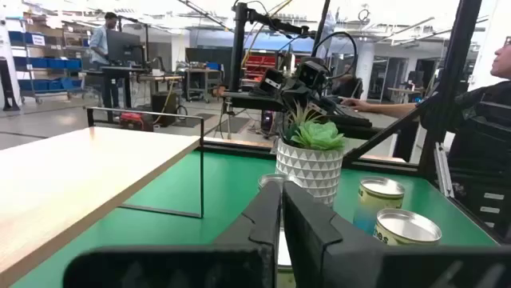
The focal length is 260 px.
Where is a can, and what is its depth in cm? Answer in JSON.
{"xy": [403, 228], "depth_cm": 29.9}
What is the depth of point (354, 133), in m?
1.122
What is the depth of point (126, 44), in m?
4.235
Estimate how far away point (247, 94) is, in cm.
121.3
